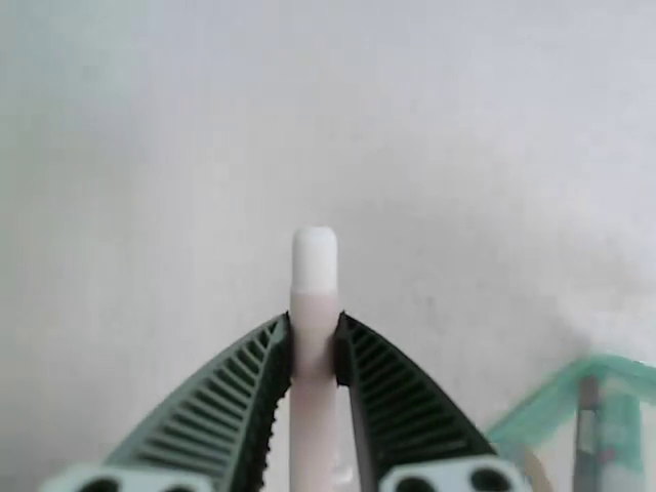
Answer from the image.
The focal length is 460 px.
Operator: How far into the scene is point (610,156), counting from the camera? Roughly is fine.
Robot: 29 cm
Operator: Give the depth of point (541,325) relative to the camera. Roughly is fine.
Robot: 29 cm
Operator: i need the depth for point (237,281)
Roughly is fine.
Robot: 28 cm
